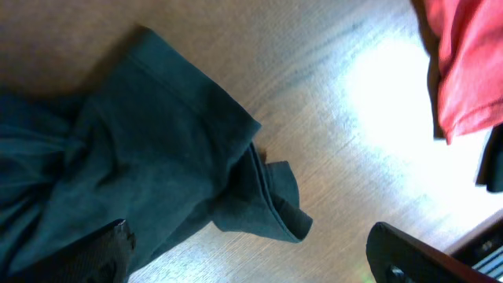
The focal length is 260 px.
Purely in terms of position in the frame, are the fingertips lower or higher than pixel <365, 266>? higher
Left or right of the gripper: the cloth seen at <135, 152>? left
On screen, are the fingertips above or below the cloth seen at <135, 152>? below
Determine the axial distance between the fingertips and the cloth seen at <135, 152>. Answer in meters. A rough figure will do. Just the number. 0.07
